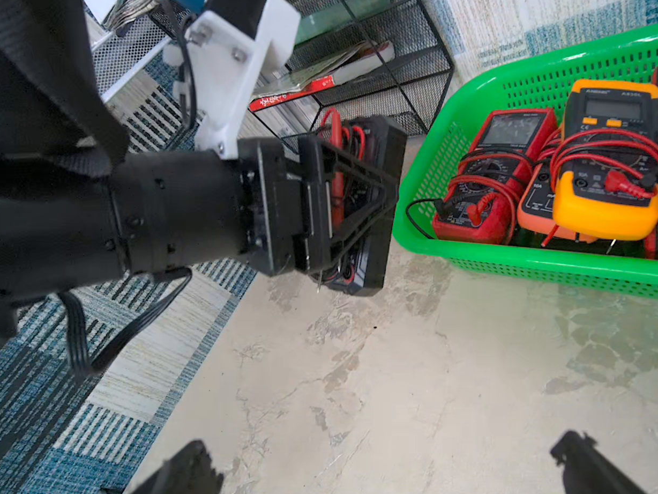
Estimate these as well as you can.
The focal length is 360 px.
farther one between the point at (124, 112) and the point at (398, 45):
The point at (124, 112).
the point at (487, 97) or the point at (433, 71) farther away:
The point at (433, 71).
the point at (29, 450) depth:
62 cm.
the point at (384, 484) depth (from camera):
35 cm.
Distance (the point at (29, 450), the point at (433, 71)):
82 cm.
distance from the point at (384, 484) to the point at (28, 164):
36 cm.
